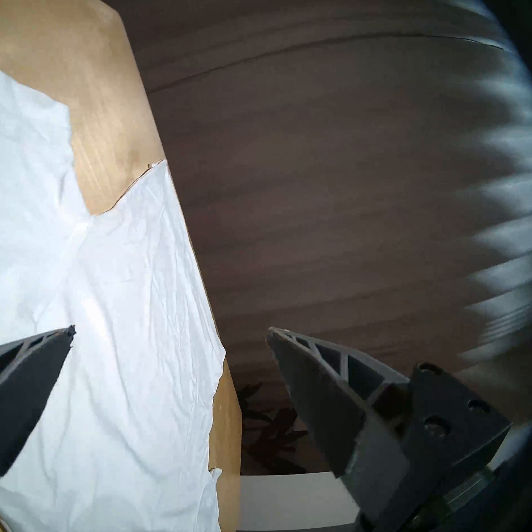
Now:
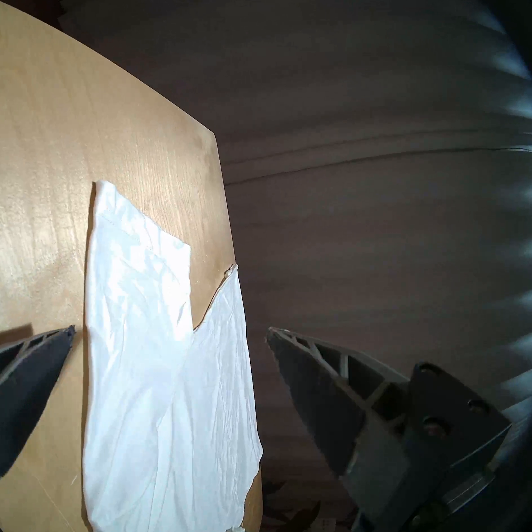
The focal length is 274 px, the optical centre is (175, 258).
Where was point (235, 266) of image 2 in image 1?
[164, 162]
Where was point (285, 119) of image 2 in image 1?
[212, 8]
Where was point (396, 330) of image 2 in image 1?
[350, 223]
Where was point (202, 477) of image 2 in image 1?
[140, 380]
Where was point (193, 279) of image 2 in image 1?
[89, 157]
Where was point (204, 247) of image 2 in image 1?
[109, 128]
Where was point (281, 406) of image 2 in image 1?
[246, 312]
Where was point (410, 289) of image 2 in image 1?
[362, 180]
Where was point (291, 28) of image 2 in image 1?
out of view
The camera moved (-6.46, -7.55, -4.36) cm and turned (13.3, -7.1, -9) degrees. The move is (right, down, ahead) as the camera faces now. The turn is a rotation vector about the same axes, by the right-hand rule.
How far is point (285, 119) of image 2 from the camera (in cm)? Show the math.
Same point in image 1: (212, 8)
Lens distortion: too large to triangulate
Estimated depth ~ 97.4 cm
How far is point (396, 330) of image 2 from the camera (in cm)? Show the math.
Same point in image 1: (350, 223)
Lens distortion: too large to triangulate
Estimated depth ~ 98.8 cm
